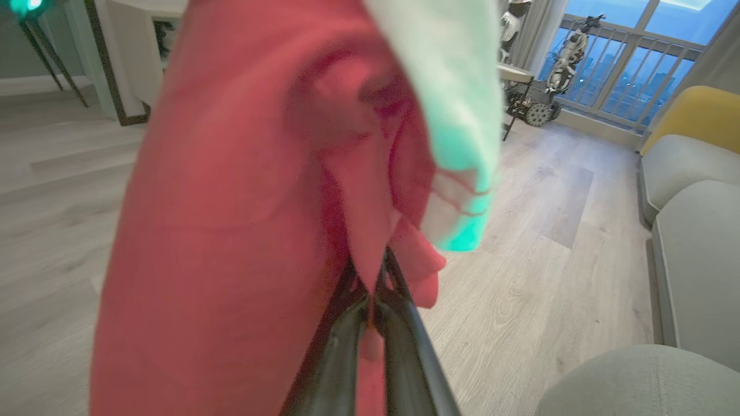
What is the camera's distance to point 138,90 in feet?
4.170

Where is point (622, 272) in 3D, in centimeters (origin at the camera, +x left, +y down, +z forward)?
(-94.8, 24.0, 106.7)

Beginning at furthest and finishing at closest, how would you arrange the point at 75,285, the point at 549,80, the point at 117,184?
the point at 549,80
the point at 117,184
the point at 75,285

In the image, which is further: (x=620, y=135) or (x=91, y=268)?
(x=620, y=135)

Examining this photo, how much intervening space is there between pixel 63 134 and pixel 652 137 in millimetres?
3705

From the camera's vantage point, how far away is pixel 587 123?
2931 mm

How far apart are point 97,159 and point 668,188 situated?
2.491 metres

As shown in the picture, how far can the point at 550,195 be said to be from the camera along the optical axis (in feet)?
4.973

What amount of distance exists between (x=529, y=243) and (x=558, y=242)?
14.1 centimetres

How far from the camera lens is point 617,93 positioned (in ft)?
9.513

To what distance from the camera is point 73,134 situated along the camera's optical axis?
1248mm

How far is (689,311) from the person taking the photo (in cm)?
71.5

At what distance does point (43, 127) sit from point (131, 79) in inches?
18.71

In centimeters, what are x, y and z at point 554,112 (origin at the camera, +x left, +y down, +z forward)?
(-187.3, -97.4, 291.0)

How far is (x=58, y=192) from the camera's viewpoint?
36.12 inches

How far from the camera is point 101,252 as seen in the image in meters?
0.744

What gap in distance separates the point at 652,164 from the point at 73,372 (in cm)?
272.6

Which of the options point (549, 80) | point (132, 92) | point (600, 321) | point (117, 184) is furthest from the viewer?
point (549, 80)

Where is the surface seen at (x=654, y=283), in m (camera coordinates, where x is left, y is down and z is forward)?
(-1.054, 0.277, 1.043)

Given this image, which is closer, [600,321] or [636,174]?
[600,321]

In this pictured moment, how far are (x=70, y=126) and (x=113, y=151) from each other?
1.309 ft

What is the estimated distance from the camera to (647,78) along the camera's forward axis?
2.677 meters

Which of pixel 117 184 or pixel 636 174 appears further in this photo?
pixel 636 174
